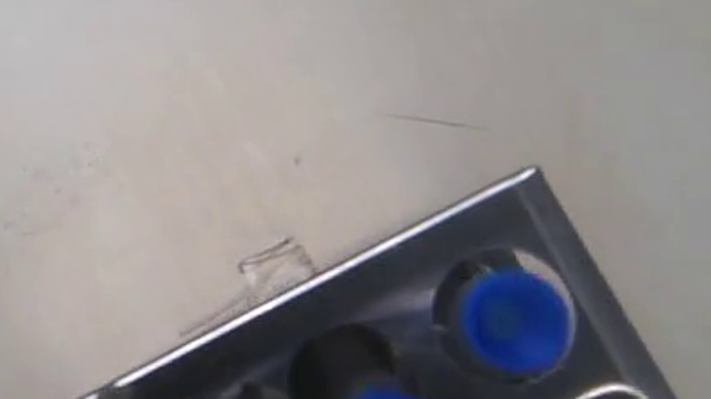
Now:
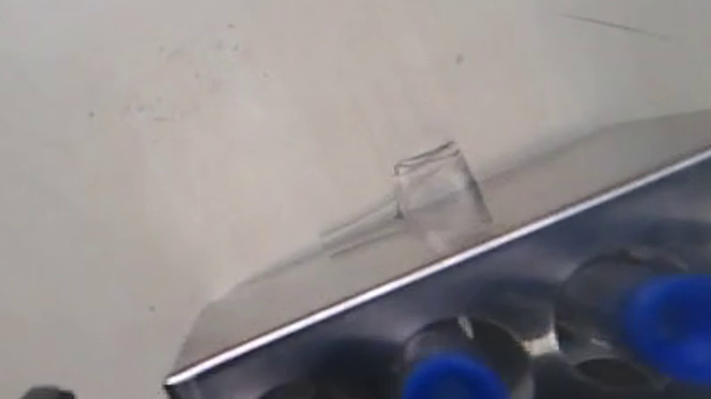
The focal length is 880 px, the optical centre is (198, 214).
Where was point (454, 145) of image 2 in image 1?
[293, 241]
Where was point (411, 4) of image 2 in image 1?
[249, 113]
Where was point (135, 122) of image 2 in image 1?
[1, 238]
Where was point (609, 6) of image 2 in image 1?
[432, 104]
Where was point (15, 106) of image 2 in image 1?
out of view
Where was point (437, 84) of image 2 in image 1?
[279, 186]
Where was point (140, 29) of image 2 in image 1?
[4, 152]
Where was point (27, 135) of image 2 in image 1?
out of view
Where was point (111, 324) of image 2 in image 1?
out of view
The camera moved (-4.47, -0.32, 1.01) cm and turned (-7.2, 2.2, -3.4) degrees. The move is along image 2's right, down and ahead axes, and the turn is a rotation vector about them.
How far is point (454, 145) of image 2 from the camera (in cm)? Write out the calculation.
Same point in image 1: (293, 241)
Lens distortion: small
Without the rotation = (293, 241) rotated by (7.2, -2.2, 3.4) degrees = (261, 135)
Disparity in x = 261 - 454 = -193 px
Pixels from centre = 261 - 198 = 63 px
Depth = (focal length × move right - pixels from centre × move ahead) / disparity = (880 × (-4.47) - 63 × 1.01) / (-193) = (-3933.6 - 63.63) / (-193) = -3997.23 / (-193) = 20.7 cm
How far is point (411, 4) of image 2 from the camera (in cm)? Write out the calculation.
Same point in image 1: (249, 113)
Lens distortion: small
Without the rotation = (249, 113) rotated by (7.2, -2.2, 3.4) degrees = (225, 1)
Disparity in x = 225 - 411 = -186 px
Pixels from centre = 225 - 198 = 27 px
Depth = (focal length × move right - pixels from centre × move ahead) / disparity = (880 × (-4.47) - 27 × 1.01) / (-186) = (-3933.6 - 27.27) / (-186) = -3960.87 / (-186) = 21.3 cm
